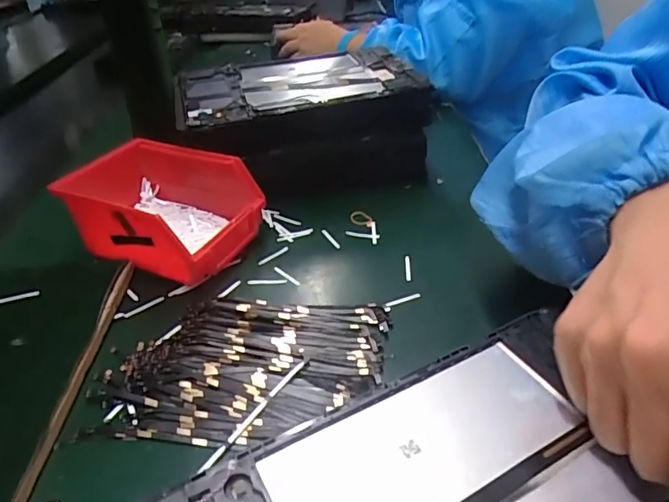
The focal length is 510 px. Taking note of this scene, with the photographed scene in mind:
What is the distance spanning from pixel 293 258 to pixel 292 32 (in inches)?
22.55

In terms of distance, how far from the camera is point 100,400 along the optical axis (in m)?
0.32

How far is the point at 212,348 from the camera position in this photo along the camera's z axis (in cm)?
34.6

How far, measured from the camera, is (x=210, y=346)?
347 millimetres

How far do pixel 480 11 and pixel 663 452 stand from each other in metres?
0.63

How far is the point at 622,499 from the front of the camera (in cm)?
19.8

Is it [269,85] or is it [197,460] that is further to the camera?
[269,85]

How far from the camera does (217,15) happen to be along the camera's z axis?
1.18 m

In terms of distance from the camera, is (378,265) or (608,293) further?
(378,265)

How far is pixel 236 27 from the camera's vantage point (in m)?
1.20

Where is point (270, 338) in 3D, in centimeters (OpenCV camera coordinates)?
(-4.5, 6.1, 35.3)

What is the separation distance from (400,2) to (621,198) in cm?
74.6

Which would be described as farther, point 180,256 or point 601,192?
point 180,256

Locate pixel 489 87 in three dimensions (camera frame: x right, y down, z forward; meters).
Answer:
(0.224, -0.237, 0.734)

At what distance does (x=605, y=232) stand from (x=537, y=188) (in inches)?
1.49

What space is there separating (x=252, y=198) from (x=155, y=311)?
5.08 inches

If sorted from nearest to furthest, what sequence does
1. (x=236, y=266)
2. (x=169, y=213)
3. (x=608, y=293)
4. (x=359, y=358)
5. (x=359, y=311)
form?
(x=608, y=293) < (x=359, y=358) < (x=359, y=311) < (x=236, y=266) < (x=169, y=213)

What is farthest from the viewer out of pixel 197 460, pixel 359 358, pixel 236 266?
pixel 236 266

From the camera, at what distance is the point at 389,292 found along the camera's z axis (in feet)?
1.31

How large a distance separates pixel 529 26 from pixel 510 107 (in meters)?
0.12

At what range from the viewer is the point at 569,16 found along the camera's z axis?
0.71 m

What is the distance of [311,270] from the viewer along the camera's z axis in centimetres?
42.4

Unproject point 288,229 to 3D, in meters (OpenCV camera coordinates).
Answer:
(-0.044, -0.020, 0.477)
